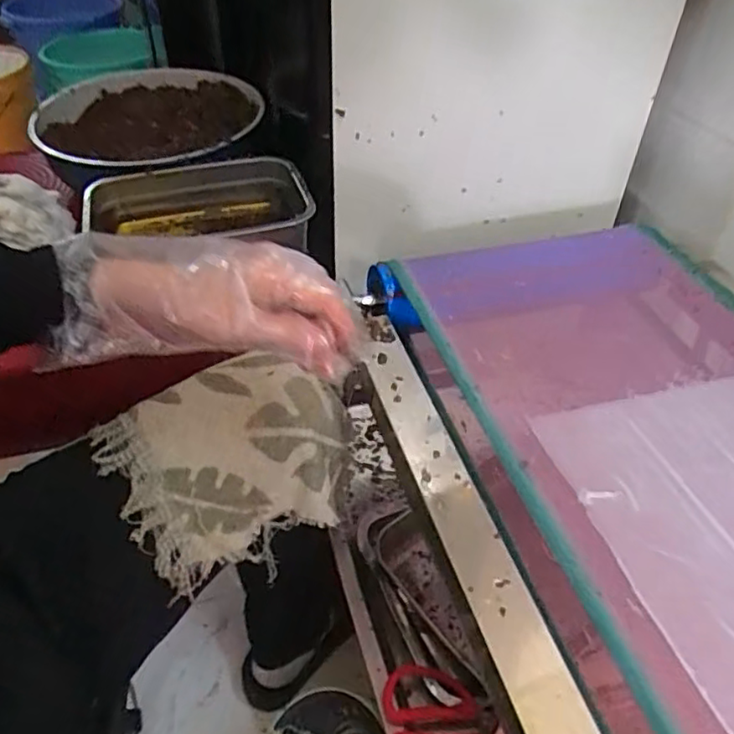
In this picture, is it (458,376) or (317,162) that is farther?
(317,162)

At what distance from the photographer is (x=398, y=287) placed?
0.593 metres

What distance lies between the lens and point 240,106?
2.408ft

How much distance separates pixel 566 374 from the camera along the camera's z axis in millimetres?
752

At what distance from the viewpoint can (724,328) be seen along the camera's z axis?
645 millimetres

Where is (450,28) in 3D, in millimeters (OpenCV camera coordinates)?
(73, -297, 557)

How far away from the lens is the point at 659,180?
0.760 m

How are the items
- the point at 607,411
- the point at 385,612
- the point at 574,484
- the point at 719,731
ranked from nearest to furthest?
the point at 719,731 → the point at 574,484 → the point at 607,411 → the point at 385,612

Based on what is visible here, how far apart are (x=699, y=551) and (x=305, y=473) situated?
0.293 meters

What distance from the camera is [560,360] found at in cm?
74.2

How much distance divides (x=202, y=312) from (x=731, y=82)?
0.607 m

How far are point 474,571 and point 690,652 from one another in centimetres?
12.4

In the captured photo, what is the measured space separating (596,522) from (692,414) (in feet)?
0.417

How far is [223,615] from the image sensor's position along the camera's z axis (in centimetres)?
89.1

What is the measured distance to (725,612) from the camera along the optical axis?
38.1 centimetres

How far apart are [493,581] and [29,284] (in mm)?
351

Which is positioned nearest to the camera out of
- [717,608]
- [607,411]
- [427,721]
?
[717,608]

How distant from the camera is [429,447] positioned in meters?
0.480

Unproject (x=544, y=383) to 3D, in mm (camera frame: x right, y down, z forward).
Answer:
(210, 19, 764)

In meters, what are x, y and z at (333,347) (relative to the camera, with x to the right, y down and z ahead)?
(-0.020, -0.012, 0.386)

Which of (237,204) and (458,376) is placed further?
(237,204)

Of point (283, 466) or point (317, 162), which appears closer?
point (283, 466)

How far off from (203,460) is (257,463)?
0.144ft
